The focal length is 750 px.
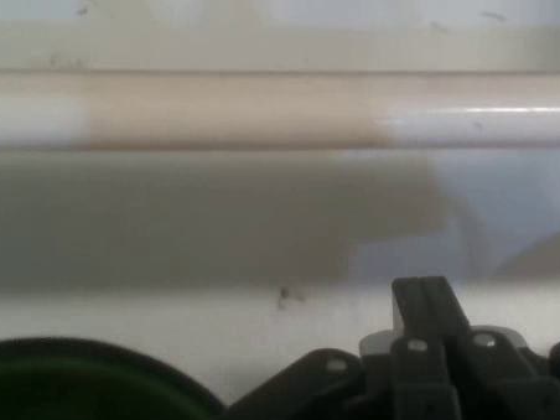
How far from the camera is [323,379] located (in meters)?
0.13

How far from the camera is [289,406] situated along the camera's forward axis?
0.396 feet

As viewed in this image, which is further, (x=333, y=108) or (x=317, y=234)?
(x=317, y=234)

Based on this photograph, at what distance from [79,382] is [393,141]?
0.12 m

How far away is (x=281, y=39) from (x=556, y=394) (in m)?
0.23

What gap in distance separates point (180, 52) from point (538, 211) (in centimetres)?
16.1

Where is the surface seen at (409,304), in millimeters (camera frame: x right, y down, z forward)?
(28, 20, 160)

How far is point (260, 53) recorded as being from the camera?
1.037 ft

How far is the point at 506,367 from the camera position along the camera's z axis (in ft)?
0.42

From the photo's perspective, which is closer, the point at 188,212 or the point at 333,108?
the point at 333,108

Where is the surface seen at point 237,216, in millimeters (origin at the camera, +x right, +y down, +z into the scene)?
(-17, 2, 296)

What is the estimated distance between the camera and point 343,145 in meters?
0.17

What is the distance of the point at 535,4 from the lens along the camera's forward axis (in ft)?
1.08

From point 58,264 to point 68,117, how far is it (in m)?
0.14

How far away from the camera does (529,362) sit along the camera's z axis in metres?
0.13

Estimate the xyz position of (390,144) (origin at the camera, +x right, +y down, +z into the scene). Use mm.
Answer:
(26, -15, 175)

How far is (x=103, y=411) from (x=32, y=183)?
0.338 ft

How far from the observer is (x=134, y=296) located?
0.28 meters

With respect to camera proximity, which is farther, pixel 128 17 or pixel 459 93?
pixel 128 17

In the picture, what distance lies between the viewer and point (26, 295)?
11.14 inches

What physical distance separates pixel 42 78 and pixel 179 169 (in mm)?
135
